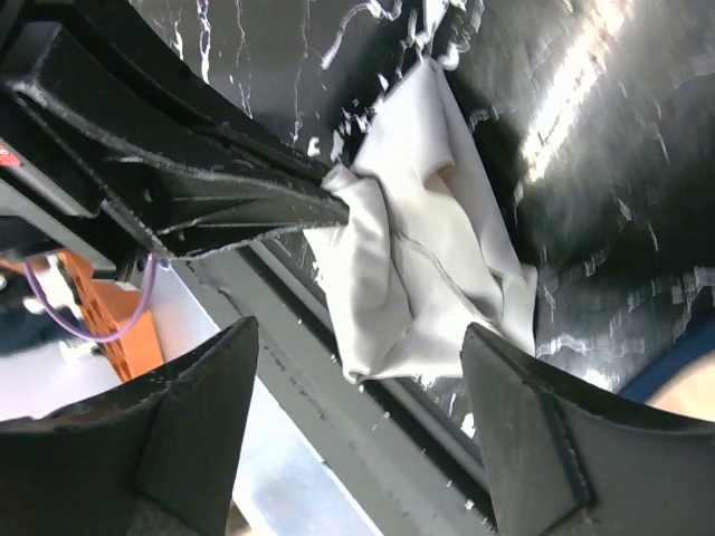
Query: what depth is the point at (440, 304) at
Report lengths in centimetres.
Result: 18.6 cm
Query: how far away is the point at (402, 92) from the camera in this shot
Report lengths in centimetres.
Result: 15.4 cm
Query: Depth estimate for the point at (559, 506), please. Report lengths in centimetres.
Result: 7.6 cm
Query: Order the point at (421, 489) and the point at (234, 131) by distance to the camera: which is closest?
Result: The point at (234, 131)
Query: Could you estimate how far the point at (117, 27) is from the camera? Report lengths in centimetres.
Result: 13.4 cm
